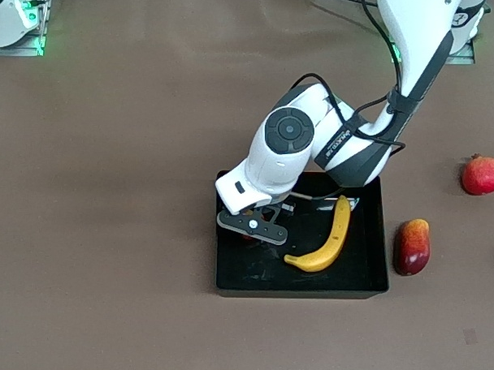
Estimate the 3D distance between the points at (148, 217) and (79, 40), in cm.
49.1
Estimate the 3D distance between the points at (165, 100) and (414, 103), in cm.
64.0
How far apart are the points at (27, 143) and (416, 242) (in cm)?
85.7
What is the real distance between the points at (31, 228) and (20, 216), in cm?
3.7
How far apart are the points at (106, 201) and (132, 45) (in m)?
0.40
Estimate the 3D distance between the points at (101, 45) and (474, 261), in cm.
97.0
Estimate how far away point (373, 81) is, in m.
1.23
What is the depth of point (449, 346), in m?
1.04
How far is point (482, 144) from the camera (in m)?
1.18
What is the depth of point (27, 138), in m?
1.19
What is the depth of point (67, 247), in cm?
110.5
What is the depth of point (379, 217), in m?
1.08
